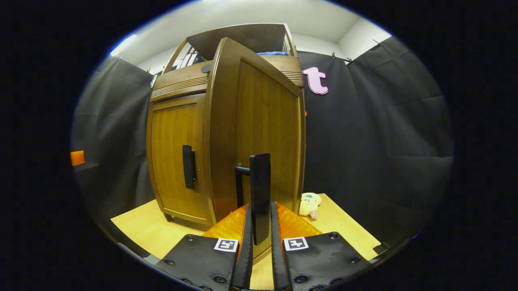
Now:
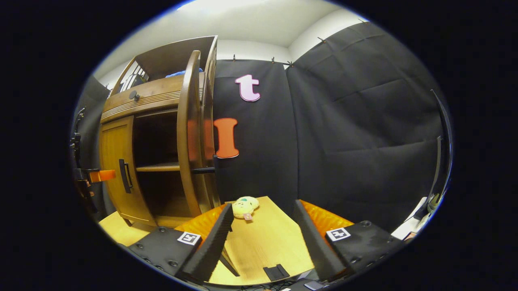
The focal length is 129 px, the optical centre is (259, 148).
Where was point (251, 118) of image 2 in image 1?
[321, 112]
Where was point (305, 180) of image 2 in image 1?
[364, 182]
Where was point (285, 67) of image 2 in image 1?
[345, 63]
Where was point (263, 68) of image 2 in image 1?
[326, 62]
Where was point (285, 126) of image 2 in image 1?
[352, 124]
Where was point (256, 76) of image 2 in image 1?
[322, 70]
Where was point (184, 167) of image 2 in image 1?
moved
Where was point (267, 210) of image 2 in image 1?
[329, 208]
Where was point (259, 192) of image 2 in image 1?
[318, 189]
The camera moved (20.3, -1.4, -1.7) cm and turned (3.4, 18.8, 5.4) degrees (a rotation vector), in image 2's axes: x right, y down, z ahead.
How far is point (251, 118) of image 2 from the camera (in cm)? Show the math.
Match in image 1: (321, 112)
Lens distortion: too large to triangulate
Estimated depth: about 104.3 cm
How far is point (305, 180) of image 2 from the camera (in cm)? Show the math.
Match in image 1: (364, 182)
Lens distortion: too large to triangulate
Estimated depth: about 101.4 cm
